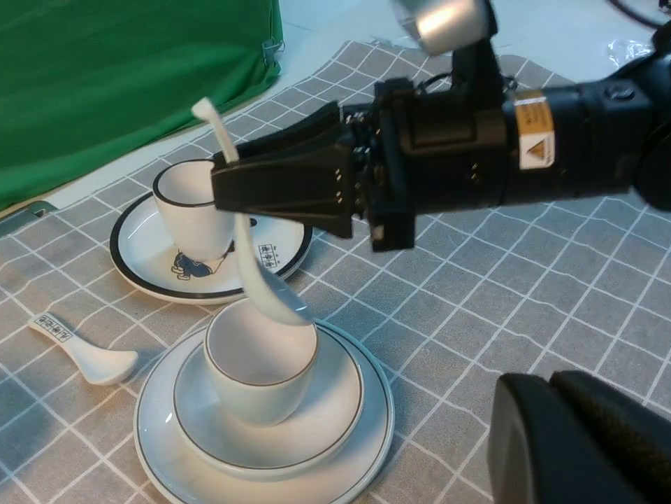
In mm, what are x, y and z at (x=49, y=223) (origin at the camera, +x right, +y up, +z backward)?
(-291, 29, -630)

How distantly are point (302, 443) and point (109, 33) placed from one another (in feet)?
1.62

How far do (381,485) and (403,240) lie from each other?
0.667 feet

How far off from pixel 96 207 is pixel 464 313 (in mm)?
391

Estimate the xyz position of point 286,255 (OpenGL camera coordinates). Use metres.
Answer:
(-0.046, -0.003, -0.589)

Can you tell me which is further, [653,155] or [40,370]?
[40,370]

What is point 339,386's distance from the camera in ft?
1.44

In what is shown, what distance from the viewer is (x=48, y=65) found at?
2.070 ft

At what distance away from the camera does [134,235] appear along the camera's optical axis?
1.960ft

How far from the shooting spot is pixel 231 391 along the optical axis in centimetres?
38.3

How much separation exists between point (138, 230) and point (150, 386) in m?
0.20

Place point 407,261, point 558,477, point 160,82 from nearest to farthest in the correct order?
1. point 558,477
2. point 407,261
3. point 160,82

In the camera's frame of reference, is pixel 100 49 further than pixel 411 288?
Yes

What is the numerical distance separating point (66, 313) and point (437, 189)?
366mm

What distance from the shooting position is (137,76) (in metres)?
0.72

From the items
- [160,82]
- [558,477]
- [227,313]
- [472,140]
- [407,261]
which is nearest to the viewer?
[558,477]

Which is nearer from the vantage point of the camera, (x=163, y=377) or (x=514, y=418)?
(x=514, y=418)

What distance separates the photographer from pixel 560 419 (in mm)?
99

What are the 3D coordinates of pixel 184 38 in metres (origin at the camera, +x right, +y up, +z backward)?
(-0.183, 0.258, -0.757)

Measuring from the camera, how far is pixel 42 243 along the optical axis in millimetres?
606

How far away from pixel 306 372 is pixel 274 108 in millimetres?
523

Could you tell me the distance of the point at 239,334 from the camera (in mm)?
420

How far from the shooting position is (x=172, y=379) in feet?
1.51
